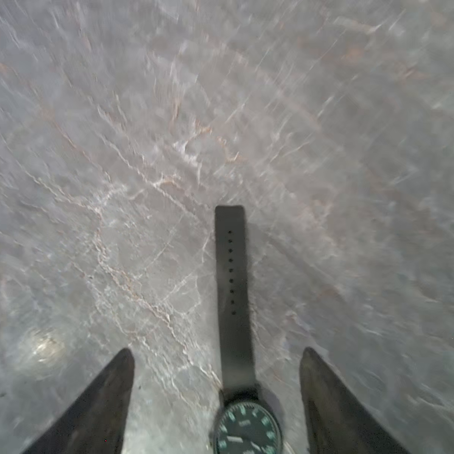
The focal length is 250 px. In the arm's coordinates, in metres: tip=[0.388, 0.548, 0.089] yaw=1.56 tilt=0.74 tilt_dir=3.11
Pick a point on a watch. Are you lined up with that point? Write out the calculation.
Watch: at (232, 275)
Going straight down, the gripper lands at: (212, 338)
Offset right in the image ~ 0.014 m
Offset up in the image ~ 0.038 m
Image right, in the arm's axes = (cos(yaw), sin(yaw)) = (cos(1.56), sin(1.56)) = (0.011, 1.000)
Image up, in the arm's axes = (-sin(yaw), cos(yaw)) = (-1.000, 0.011)
Move = offset right * image right + offset up * image up = 0.014 * (0.011, 1.000) + 0.038 * (-1.000, 0.011) = (-0.038, 0.014) m
Target = tip + move = (0.388, 0.548) + (-0.038, 0.014) = (0.350, 0.562) m
Length of the move = sqrt((-0.038)**2 + 0.014**2) = 0.040 m
Lined up (within 0.02 m)? 0.040 >= 0.02, so no
